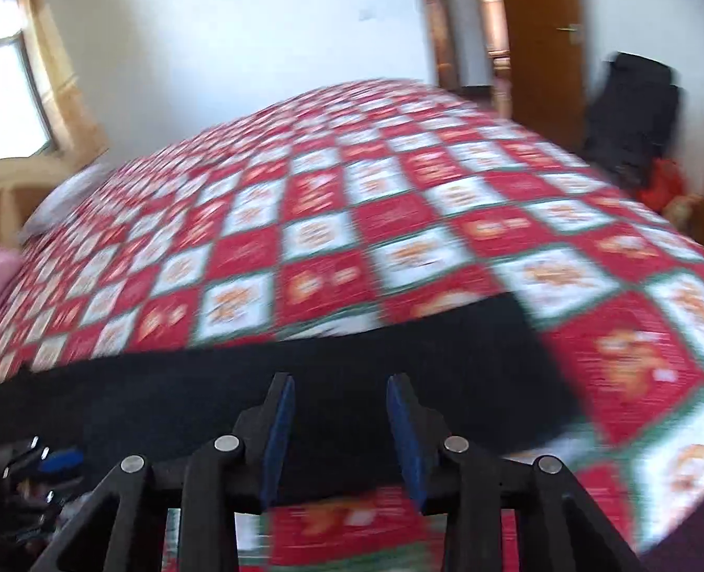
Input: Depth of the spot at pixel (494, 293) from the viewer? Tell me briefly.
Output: 9.3 inches, roughly.
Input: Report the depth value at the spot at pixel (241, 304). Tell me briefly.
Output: Somewhere near 12.6 inches.
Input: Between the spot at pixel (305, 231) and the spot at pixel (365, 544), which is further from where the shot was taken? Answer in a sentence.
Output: It's the spot at pixel (305, 231).
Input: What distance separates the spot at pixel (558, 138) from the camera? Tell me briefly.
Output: Maybe 74.6 inches.
